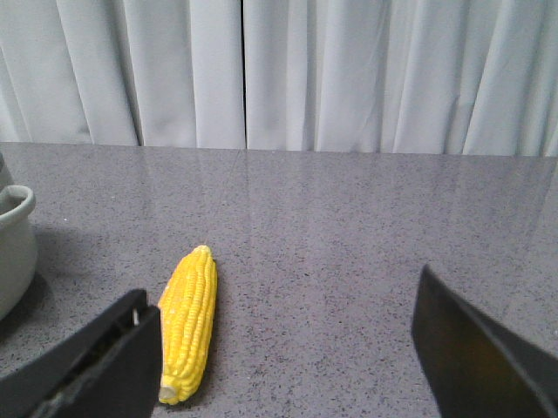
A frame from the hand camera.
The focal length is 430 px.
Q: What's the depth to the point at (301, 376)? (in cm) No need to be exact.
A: 35 cm.
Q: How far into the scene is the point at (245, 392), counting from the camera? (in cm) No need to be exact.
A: Roughly 34 cm.
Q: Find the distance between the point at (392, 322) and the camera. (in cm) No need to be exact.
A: Around 41 cm.
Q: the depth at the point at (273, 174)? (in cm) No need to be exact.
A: Roughly 69 cm from the viewpoint.
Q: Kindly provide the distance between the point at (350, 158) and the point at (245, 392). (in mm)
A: It's about 493 mm.
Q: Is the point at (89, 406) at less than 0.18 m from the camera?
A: yes
